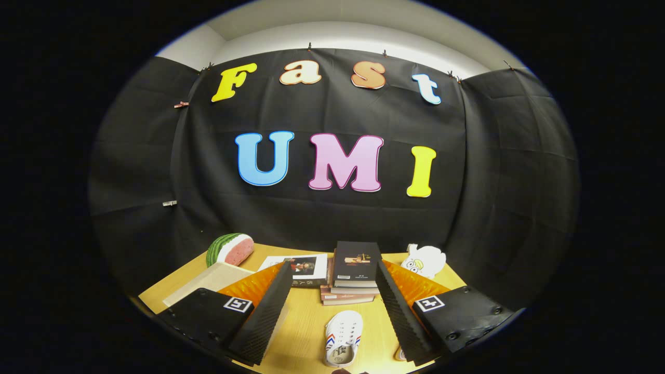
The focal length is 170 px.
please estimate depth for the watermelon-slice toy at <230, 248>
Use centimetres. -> 56.0
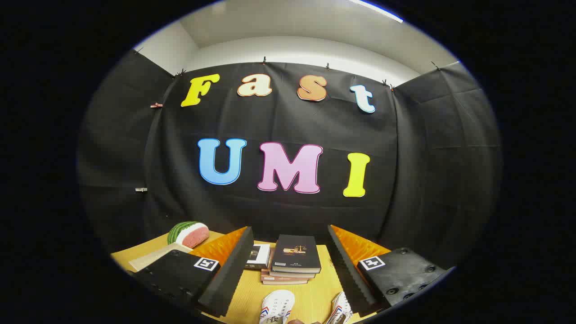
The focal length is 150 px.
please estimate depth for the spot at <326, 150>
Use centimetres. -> 91.5
